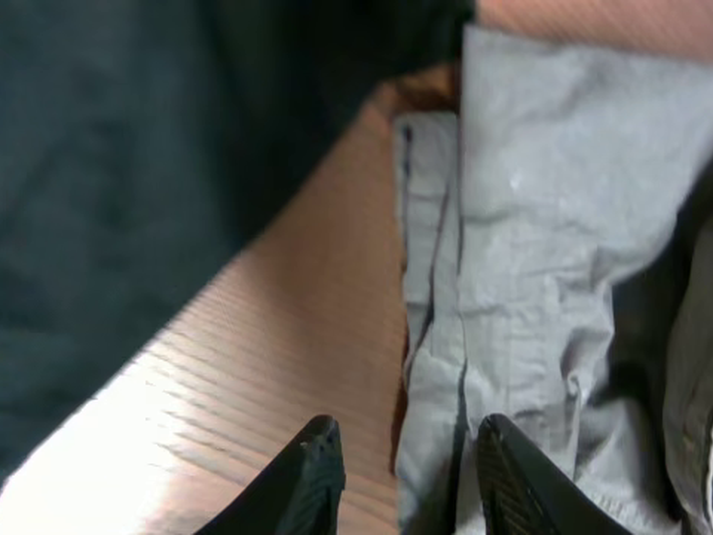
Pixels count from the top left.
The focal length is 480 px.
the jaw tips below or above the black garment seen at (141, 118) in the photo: below
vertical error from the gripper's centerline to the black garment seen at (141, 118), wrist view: up by 4 centimetres
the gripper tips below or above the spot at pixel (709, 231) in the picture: below
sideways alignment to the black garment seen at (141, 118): left by 10 centimetres
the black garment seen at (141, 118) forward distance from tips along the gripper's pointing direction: 12 centimetres
